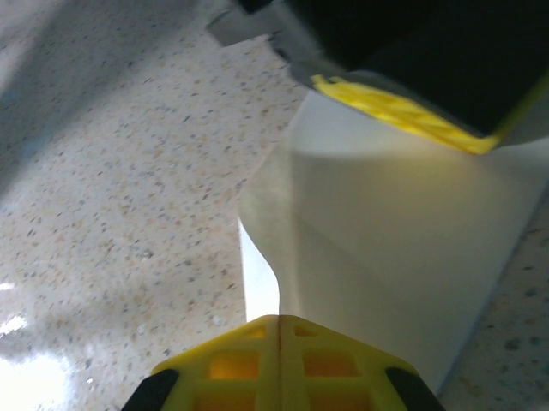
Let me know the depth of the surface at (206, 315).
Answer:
14.2 cm.
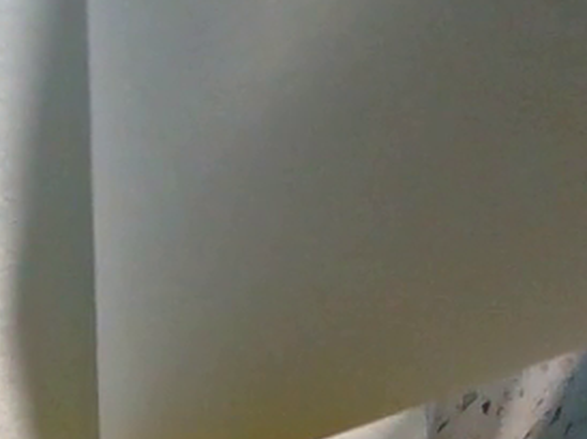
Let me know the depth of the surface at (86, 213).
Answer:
6.4 cm.
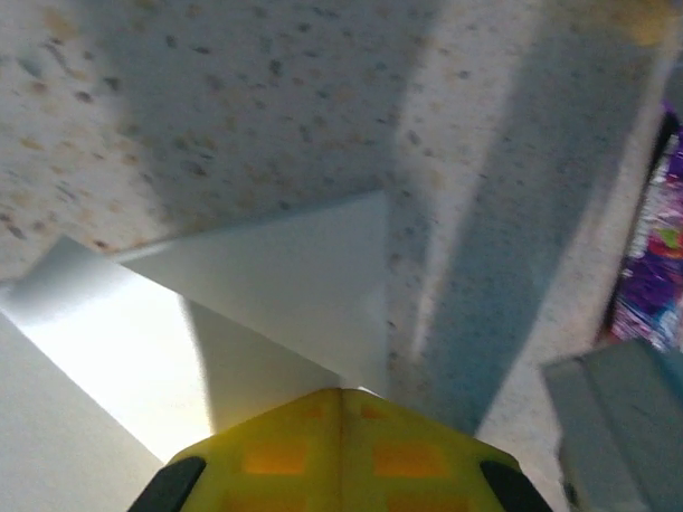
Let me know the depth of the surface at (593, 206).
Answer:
21.5 cm.
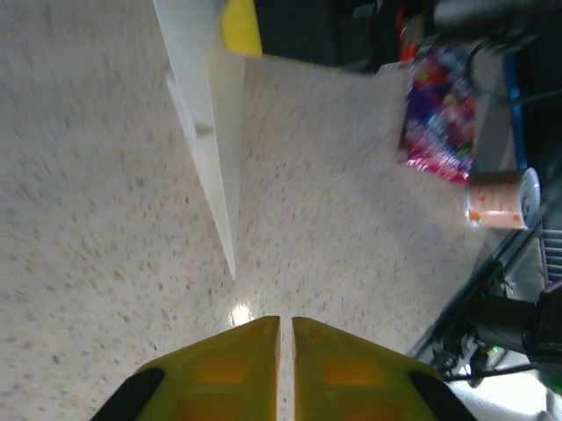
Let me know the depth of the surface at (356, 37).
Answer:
14.2 cm.
